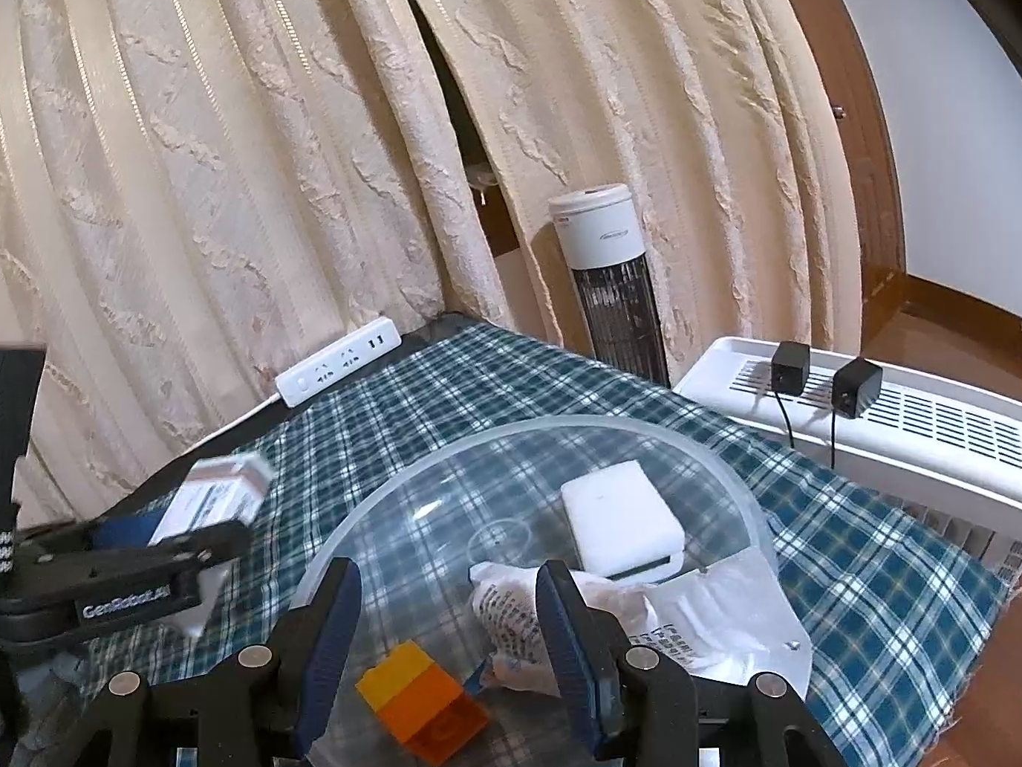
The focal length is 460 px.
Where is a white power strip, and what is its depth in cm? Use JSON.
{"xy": [322, 370], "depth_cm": 61.0}
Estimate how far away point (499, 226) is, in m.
0.612
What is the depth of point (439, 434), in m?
0.373
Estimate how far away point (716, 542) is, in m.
0.183
